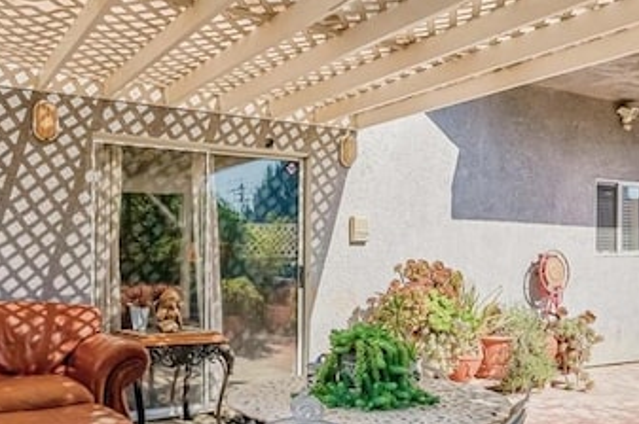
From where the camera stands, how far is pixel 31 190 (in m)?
4.92

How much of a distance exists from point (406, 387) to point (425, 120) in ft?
15.5

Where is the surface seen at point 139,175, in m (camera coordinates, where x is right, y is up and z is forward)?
(-1.54, 0.31, 5.44)

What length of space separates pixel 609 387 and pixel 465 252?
2097 millimetres

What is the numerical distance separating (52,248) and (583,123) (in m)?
6.36

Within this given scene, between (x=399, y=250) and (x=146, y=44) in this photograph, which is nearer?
(x=146, y=44)

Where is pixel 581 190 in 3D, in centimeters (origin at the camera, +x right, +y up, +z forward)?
(316, 24, 830)

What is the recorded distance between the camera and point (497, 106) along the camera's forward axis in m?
7.60

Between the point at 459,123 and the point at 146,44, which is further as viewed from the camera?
the point at 459,123

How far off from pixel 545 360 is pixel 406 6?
4658mm

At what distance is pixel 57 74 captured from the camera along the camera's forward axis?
4.82 metres

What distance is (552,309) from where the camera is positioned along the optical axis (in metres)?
7.79

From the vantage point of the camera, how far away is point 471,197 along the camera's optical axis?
7369 millimetres

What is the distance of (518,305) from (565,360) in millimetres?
783

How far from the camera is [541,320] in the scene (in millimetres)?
7536

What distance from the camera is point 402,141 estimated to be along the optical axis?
6.93 m

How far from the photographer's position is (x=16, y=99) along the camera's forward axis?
4904 mm

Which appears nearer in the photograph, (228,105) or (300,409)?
(300,409)

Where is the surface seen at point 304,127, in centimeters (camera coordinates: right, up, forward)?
(-16, 79, 628)

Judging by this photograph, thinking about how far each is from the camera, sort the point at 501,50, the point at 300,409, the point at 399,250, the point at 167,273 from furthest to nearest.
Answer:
the point at 399,250
the point at 167,273
the point at 501,50
the point at 300,409

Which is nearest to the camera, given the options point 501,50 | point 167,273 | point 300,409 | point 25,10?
point 300,409

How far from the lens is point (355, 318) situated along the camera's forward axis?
649 cm

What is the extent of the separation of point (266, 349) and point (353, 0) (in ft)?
11.5
